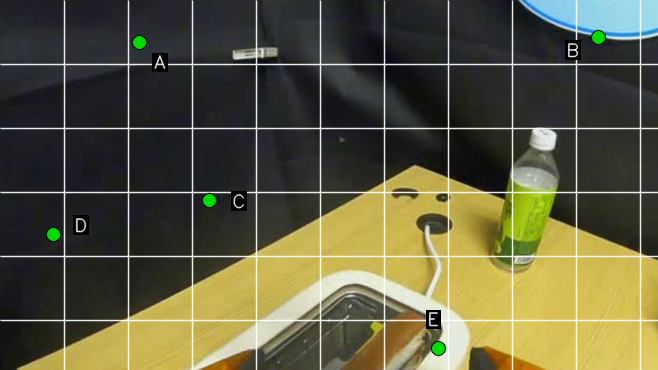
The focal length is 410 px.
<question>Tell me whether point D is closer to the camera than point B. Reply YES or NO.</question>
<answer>NO.</answer>
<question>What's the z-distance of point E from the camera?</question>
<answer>0.22 meters.</answer>
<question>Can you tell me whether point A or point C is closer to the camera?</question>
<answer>Point A.</answer>
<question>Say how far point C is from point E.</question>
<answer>0.72 meters.</answer>
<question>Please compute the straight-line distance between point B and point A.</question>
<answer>0.76 meters.</answer>
